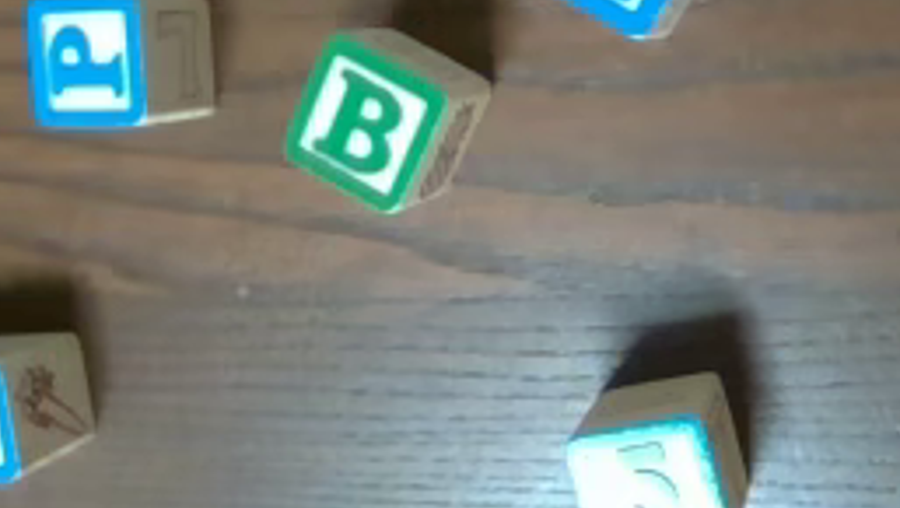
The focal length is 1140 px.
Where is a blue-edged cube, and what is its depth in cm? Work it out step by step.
Location: (120, 43)
Endpoints: (29, 61), (211, 61)
Size in the image = 211 - 29 = 182 px
Actual size ≈ 4.0 cm
Distance = focal length · actual size / size in the image = 1140 · 4.0 / 182 = 25.1 cm
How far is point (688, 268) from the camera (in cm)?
25.7
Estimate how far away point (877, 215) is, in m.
0.244
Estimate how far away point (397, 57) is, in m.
0.240
